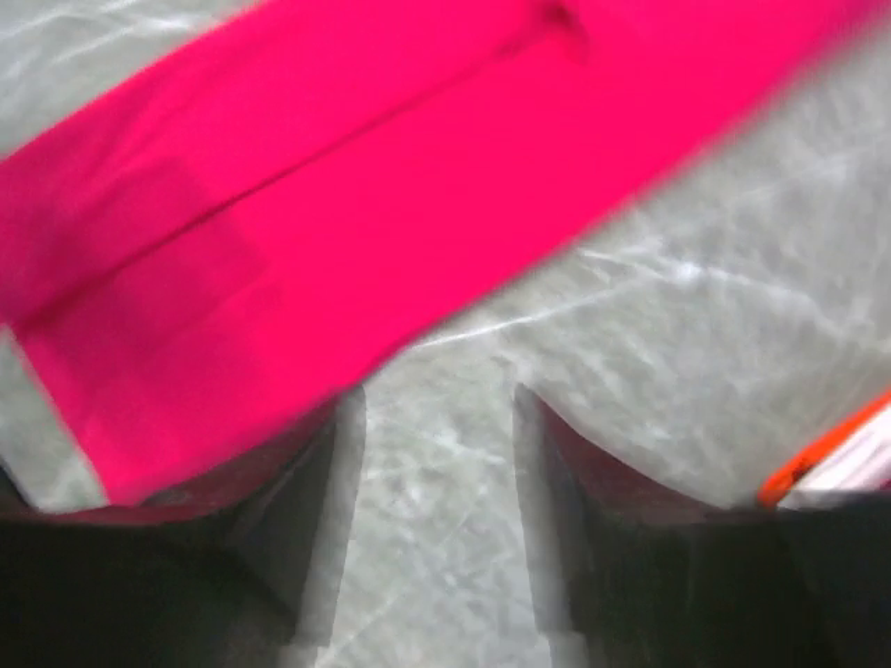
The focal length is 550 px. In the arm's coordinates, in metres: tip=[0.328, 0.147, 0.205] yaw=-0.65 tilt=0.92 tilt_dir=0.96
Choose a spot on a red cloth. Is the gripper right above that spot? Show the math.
Red cloth: pixel (326, 174)
Where the gripper would land: (467, 374)
Error right in the image ≈ -0.090 m
Error up in the image ≈ 0.127 m
Image right, in the arm's axes = (cos(yaw), sin(yaw)) = (cos(-0.65), sin(-0.65)) = (0.796, -0.605)
Image up, in the arm's axes = (-sin(yaw), cos(yaw)) = (0.605, 0.796)
Move = error right × image right + error up × image up = -0.090 × (0.796, -0.605) + 0.127 × (0.605, 0.796) = (0.005, 0.156) m
Goal = tip + move = (0.328, 0.147) + (0.005, 0.156) = (0.333, 0.303) m
Distance to move = √(0.005² + 0.156²) = 0.156 m
Lined up (within 0.02 m)? 0.156 ≥ 0.02, so no
